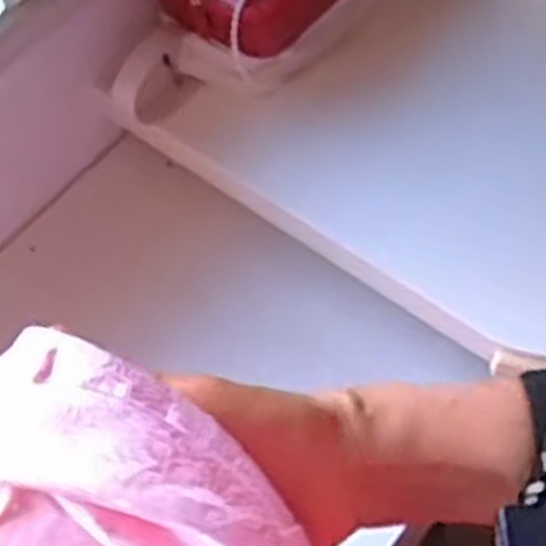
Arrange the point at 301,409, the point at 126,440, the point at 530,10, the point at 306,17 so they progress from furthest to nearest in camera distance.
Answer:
the point at 530,10, the point at 306,17, the point at 301,409, the point at 126,440

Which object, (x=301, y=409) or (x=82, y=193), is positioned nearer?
(x=301, y=409)

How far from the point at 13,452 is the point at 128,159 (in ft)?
1.795

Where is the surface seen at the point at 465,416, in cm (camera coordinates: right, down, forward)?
(7.2, 5.3, 38.4)

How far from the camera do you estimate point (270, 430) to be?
0.369 m

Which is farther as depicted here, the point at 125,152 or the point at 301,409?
the point at 125,152

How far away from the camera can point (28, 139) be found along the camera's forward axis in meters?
0.822

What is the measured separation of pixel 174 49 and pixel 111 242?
164mm

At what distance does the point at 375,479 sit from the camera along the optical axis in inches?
15.29

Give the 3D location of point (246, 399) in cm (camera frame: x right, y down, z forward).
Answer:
(-0.9, 4.5, 37.0)

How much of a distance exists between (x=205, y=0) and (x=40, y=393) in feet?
1.562

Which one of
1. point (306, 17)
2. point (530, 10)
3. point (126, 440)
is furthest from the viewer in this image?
point (530, 10)

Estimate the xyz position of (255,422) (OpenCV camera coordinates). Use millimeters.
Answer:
(-6, 53, 368)

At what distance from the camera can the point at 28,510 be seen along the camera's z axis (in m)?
0.341

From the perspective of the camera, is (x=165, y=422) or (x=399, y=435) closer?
(x=165, y=422)

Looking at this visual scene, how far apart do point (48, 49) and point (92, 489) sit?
535mm

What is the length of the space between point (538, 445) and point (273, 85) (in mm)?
484

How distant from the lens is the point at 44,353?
0.359 m

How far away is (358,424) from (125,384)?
9.0cm

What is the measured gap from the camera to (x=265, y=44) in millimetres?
763

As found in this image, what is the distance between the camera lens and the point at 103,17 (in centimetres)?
80.3

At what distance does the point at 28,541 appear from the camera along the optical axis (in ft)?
1.121

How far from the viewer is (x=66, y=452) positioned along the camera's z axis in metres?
0.337
